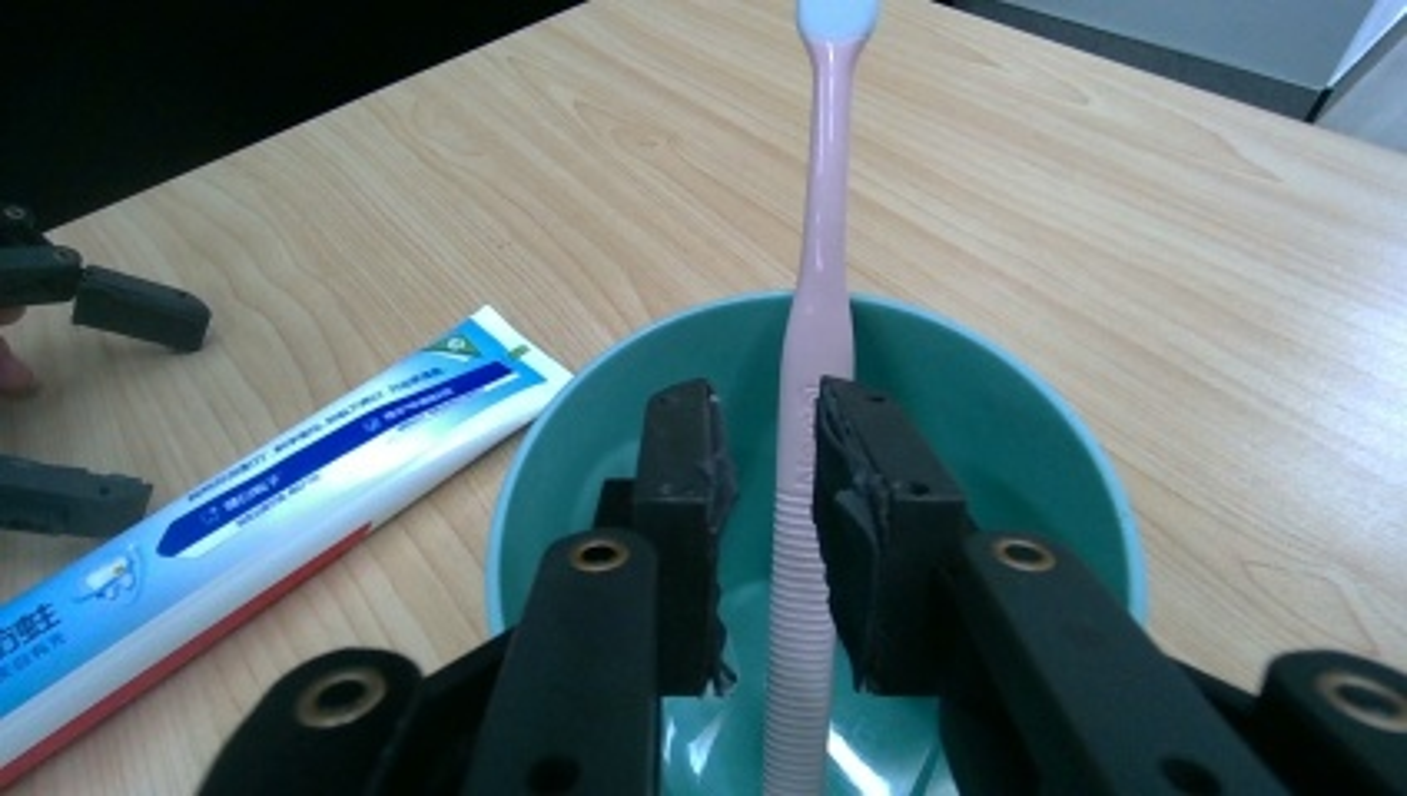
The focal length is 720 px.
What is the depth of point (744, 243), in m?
0.29
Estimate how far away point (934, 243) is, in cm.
28.0
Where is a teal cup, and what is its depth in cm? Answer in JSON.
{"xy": [1010, 439], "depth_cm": 11.7}
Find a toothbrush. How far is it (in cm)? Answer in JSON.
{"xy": [804, 651], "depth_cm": 10.8}
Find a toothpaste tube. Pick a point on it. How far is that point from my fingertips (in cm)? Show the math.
Where the fingertips would meet: at (759, 439), depth ≈ 11.2 cm
Toothpaste tube: at (164, 588), depth ≈ 18.5 cm
Forward = object depth - fingertip depth = 18.5 - 11.2 = 7.3 cm
Right of the fingertips ≈ -14.8 cm
Down from the fingertips ≈ 4.3 cm
Straight-line distance = √(forward² + right² + down²) = √(7.3² + (-14.8)² + 4.3²) = 17.1 cm
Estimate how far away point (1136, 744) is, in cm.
4.9
